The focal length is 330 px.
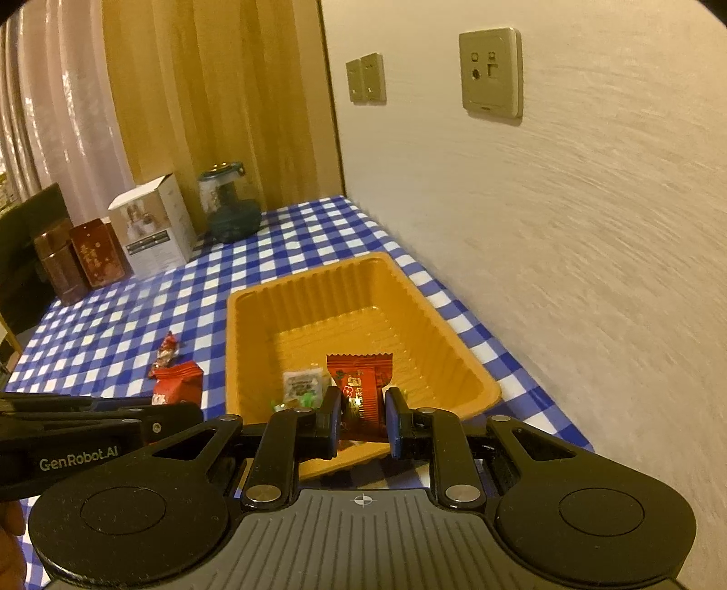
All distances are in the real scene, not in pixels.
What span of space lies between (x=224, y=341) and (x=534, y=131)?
0.447 m

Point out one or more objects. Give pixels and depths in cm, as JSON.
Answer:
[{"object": "darker red candy packet", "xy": [358, 381], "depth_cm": 14.8}]

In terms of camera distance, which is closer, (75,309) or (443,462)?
(443,462)

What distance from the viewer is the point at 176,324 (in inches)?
19.71

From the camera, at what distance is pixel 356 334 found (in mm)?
428

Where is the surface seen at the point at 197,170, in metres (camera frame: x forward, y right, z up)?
(0.691, -0.388, 0.343)

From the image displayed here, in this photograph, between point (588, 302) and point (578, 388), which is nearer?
point (588, 302)

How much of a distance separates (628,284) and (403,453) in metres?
0.218

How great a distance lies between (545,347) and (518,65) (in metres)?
0.270

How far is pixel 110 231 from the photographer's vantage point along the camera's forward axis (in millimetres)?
599

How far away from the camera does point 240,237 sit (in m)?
0.708

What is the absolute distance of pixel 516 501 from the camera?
2.07 inches

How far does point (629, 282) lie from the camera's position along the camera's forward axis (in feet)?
0.624

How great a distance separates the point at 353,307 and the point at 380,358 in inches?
12.17

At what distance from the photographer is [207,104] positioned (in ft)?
2.002

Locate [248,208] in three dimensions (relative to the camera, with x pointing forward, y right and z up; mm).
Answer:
(694, -246, 234)

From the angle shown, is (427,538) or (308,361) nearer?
(427,538)

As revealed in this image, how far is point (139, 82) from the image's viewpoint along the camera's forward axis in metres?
0.511
